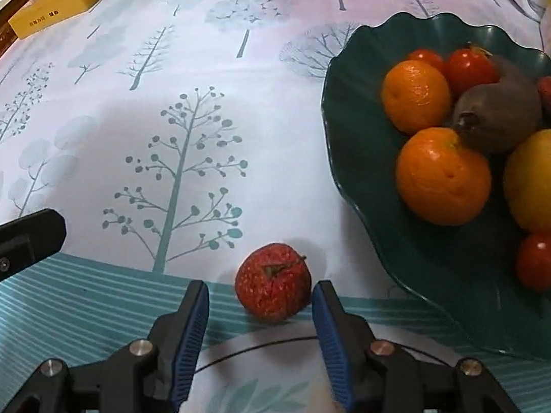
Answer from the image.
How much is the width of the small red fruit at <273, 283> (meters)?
I'd estimate 0.029 m.
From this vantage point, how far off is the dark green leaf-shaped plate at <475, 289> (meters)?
About 0.107 m from the camera.
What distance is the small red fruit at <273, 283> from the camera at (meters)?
0.108 m.
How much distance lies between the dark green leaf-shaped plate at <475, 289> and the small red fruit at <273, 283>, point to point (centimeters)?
They're about 8.8 cm apart.
